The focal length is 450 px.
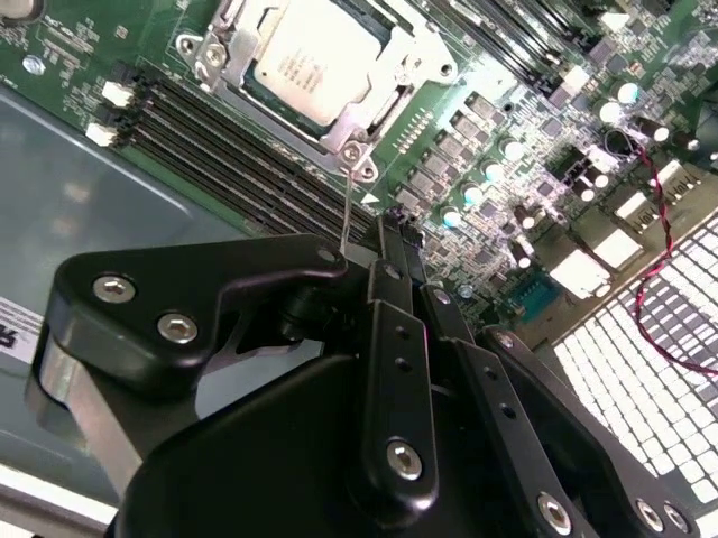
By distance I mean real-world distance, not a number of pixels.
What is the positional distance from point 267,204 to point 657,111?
0.181 m

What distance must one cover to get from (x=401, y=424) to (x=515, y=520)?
2.1cm

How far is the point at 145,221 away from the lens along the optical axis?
192 millimetres

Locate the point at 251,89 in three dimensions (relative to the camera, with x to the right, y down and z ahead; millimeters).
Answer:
(-45, -76, 190)

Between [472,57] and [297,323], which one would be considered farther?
[472,57]

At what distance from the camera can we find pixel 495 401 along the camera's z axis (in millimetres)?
85

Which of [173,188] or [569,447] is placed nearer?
[569,447]

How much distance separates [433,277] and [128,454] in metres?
0.191

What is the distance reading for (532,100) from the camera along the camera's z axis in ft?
0.629

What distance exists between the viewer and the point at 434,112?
7.71 inches

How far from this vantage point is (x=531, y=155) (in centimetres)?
20.3

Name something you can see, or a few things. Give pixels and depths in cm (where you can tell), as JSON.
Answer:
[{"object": "thin wire lever", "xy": [349, 196]}, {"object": "chip", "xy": [304, 59], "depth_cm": 18.0}, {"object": "cover", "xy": [377, 100], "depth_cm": 18.9}]

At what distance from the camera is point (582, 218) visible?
21.4cm

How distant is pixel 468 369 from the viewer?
94mm

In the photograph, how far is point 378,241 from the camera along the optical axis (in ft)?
0.482

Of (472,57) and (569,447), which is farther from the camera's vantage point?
(472,57)

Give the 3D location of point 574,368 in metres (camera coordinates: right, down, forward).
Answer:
(0.096, 0.045, 0.196)

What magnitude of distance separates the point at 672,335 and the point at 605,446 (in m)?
0.100
